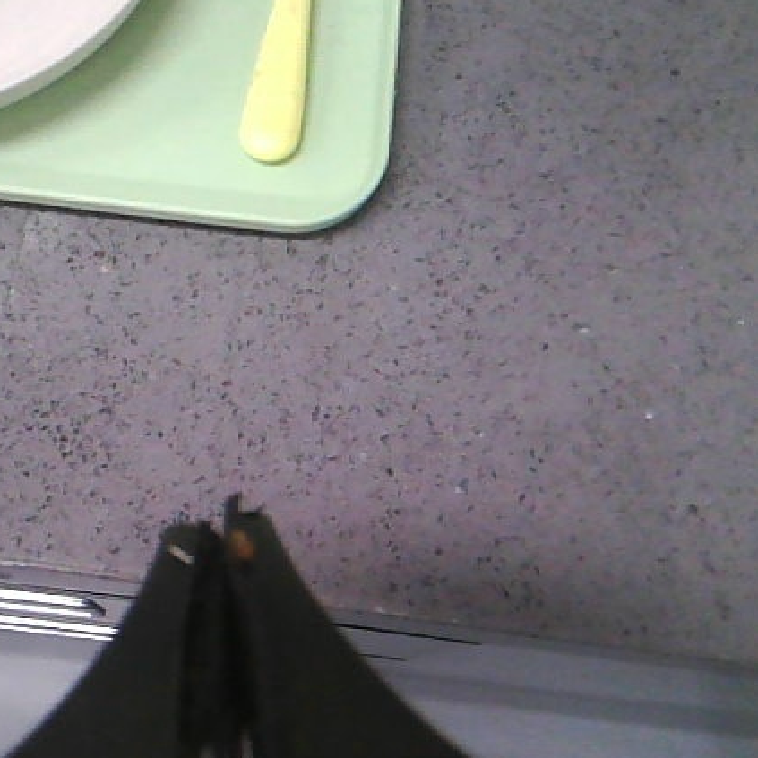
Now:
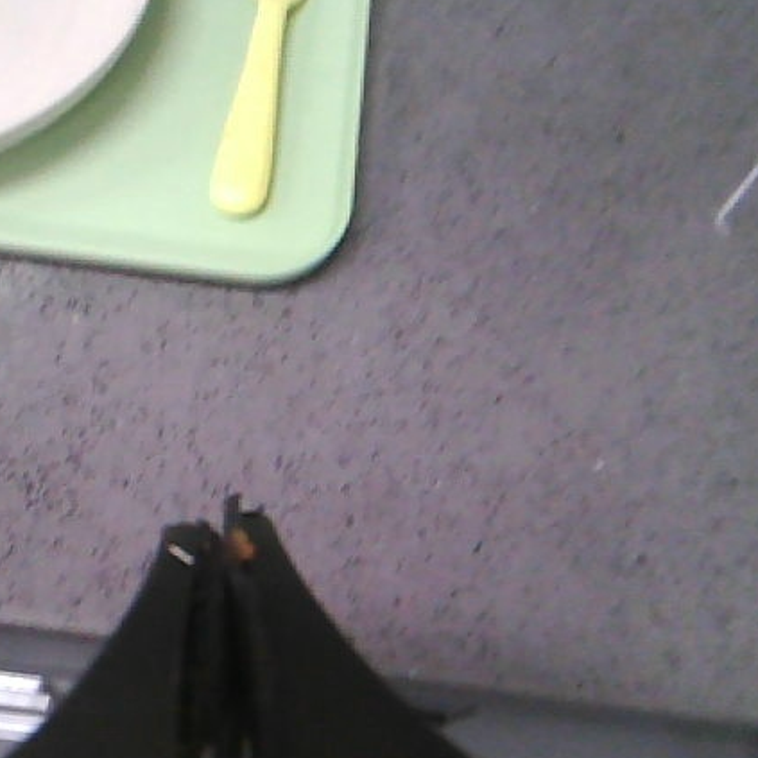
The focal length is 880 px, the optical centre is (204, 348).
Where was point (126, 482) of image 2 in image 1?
[160, 434]
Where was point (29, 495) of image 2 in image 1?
[63, 447]
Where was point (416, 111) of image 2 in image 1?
[456, 47]
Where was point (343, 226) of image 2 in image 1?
[380, 172]
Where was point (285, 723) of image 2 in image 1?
on the gripper
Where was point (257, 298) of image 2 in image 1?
[290, 245]
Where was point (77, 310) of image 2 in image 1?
[106, 260]
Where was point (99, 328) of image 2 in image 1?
[128, 278]
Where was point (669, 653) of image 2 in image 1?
[721, 604]
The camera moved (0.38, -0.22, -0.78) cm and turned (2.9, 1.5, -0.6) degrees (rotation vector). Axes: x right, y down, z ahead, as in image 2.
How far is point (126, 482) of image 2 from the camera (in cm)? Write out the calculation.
Same point in image 1: (160, 434)
Lens distortion: small
With the camera's turn undone = (160, 434) rotated by (-2.9, -1.5, 0.6) degrees = (135, 479)
Disparity in x = 135 − 126 = 9 px, too small to triangulate
Estimated depth ≈ 29.3 cm
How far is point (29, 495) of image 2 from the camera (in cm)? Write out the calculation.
Same point in image 1: (63, 447)
Lens distortion: small
With the camera's turn undone = (63, 447) rotated by (-2.9, -1.5, 0.6) degrees = (37, 491)
Disparity in x = 37 − 29 = 8 px, too small to triangulate
Estimated depth ≈ 29.1 cm
